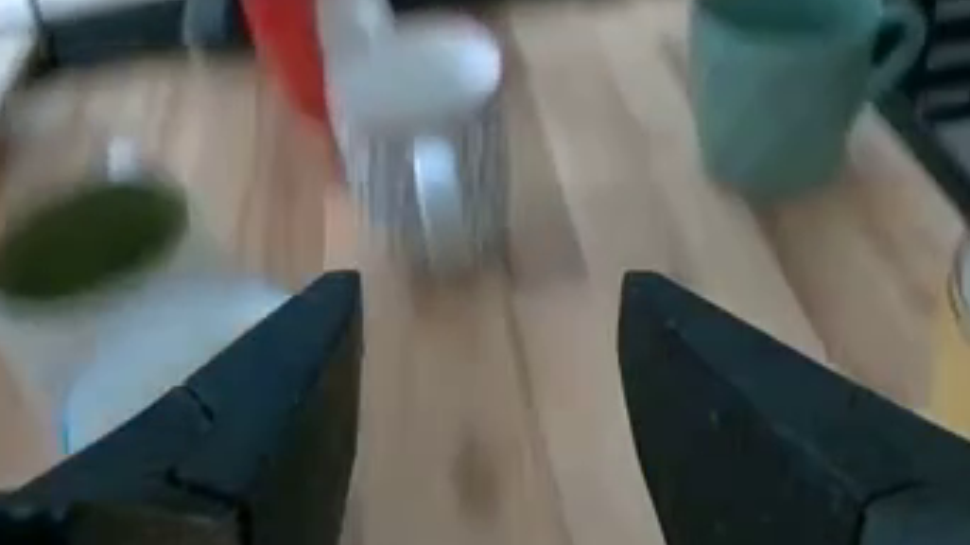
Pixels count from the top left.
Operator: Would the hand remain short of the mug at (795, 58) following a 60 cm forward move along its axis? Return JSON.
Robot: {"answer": false}
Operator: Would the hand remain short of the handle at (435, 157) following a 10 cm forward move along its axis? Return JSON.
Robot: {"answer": true}
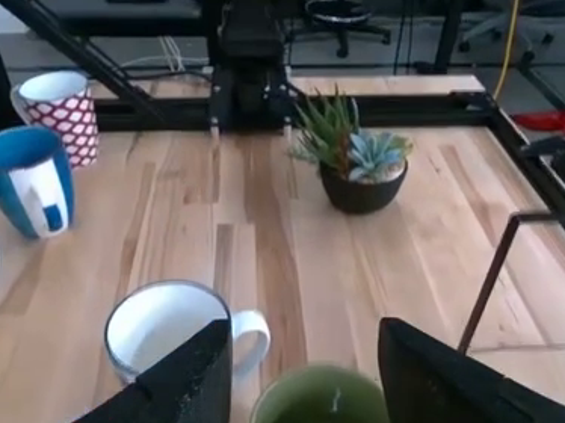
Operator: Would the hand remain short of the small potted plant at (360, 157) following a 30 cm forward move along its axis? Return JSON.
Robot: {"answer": true}
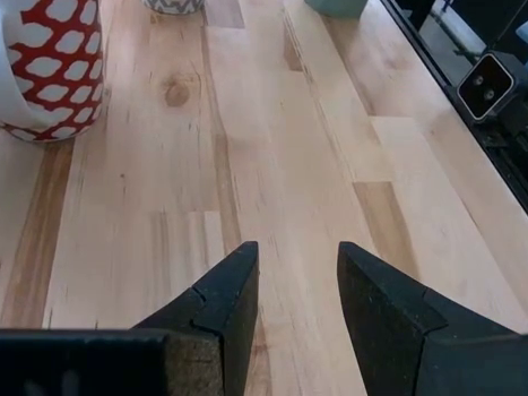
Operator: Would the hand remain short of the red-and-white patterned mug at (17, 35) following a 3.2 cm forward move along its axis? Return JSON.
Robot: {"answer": true}
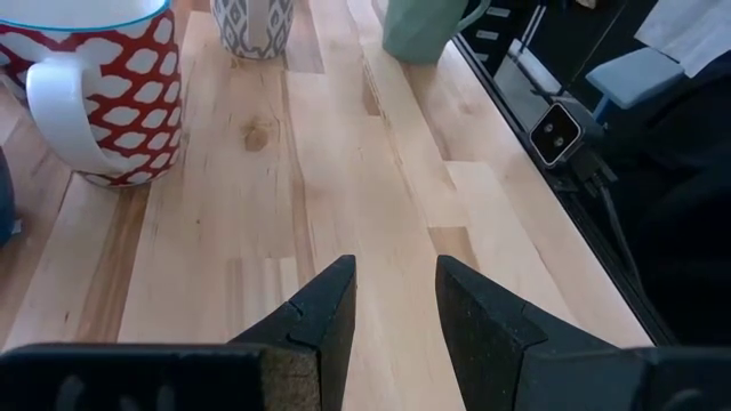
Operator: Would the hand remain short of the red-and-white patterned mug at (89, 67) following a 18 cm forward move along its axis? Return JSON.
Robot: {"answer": false}
